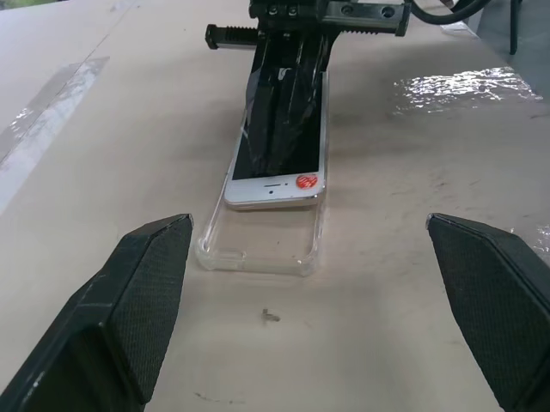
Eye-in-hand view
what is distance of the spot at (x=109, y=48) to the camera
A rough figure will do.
34 cm.

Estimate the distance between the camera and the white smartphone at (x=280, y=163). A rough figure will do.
18 cm.

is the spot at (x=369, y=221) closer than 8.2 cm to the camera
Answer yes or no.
No.

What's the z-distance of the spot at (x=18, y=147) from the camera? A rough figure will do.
25 cm.

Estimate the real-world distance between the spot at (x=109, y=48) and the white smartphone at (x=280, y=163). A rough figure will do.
28 cm.

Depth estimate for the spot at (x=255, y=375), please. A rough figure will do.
12 cm.

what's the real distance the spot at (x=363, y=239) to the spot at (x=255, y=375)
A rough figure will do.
7 cm.

